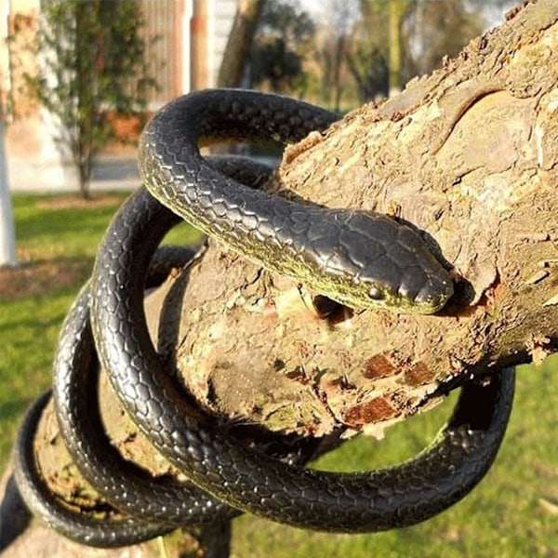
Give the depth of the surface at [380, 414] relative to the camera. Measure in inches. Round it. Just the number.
18
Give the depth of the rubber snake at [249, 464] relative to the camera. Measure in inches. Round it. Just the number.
19
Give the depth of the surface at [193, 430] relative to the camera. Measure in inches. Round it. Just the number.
19
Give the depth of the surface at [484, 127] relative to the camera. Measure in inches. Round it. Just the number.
16
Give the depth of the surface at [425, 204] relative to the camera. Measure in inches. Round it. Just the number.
17
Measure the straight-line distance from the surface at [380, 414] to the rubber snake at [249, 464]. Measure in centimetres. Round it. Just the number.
7
